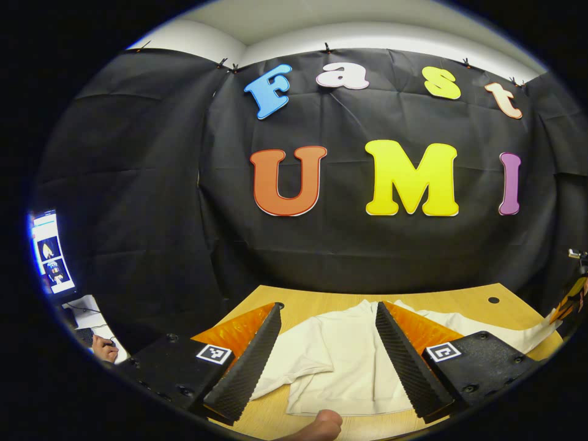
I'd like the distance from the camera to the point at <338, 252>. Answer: 642 millimetres
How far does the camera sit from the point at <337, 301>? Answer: 609 millimetres
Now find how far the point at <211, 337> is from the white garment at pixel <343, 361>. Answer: 384 millimetres
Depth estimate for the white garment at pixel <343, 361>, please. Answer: 311 millimetres
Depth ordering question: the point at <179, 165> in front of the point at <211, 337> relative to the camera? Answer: no
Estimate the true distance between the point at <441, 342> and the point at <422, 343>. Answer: 11 millimetres
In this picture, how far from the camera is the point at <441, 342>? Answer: 60 millimetres
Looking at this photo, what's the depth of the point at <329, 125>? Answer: 618 millimetres
